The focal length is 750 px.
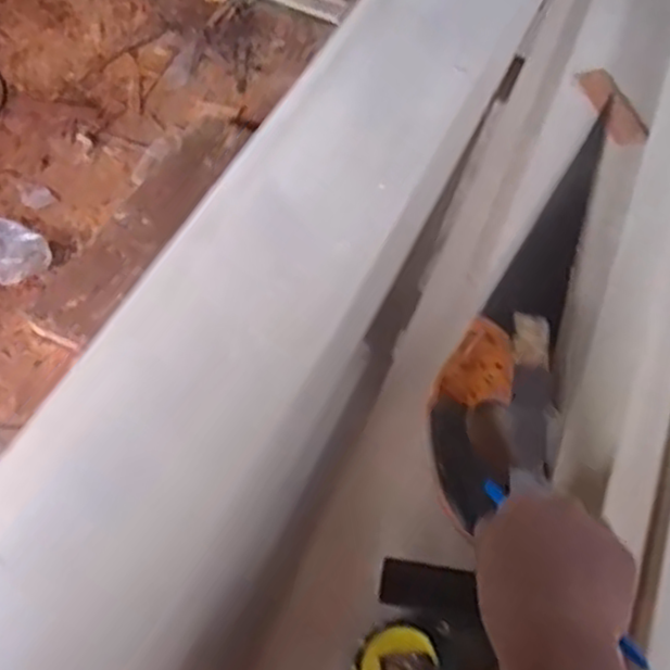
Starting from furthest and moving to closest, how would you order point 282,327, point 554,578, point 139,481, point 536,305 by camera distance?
1. point 536,305
2. point 282,327
3. point 139,481
4. point 554,578

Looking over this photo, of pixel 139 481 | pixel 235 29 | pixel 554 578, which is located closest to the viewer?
pixel 554 578

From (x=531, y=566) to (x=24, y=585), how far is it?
302 millimetres

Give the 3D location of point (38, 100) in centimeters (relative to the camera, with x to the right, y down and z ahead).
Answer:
(-81.7, -64.8, 210.7)

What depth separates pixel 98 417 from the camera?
0.525 metres

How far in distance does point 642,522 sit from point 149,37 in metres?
2.182

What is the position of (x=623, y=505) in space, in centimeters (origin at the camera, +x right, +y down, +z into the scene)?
(19.5, 11.5, 50.2)

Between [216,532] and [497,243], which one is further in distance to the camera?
[497,243]

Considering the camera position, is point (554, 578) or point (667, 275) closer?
point (554, 578)

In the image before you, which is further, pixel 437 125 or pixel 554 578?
pixel 437 125

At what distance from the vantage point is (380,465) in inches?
22.60

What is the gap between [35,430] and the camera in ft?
1.780

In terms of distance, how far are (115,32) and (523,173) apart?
1880 millimetres

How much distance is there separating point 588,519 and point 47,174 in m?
1.870

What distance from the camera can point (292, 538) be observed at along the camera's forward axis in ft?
1.824

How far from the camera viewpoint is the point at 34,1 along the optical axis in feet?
7.658

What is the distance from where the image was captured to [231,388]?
1.766 ft

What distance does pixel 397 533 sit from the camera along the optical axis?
0.540 meters

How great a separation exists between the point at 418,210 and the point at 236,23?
1871 millimetres

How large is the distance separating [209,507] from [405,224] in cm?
29.6

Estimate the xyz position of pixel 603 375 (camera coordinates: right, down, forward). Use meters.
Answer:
(0.207, 0.031, 0.573)

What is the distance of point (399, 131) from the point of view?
0.691 meters

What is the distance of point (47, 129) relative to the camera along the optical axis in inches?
81.08
